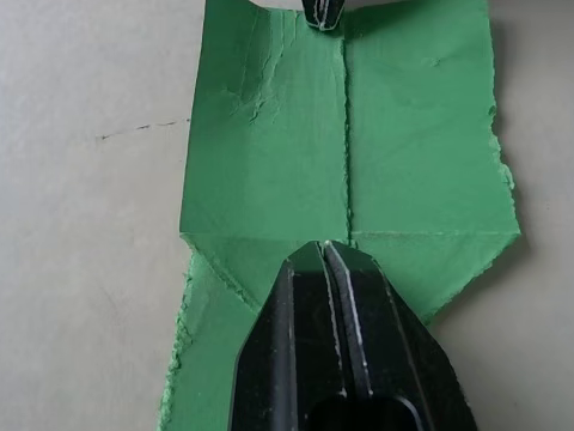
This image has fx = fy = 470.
the spot at <462, 332>/the spot at <557, 101> closer to camera: spot at <462, 332>
the spot at <538, 419> or the spot at <572, 42> in front: spot at <538, 419>
the spot at <516, 96> z-depth (centimeters): 12.6
the spot at <66, 196> depth estimate (centimeters): 11.7
the spot at <333, 123> distance from lens (centimeters): 12.2
the spot at <572, 42> to the spot at <333, 123> dist (centimeters): 7.5
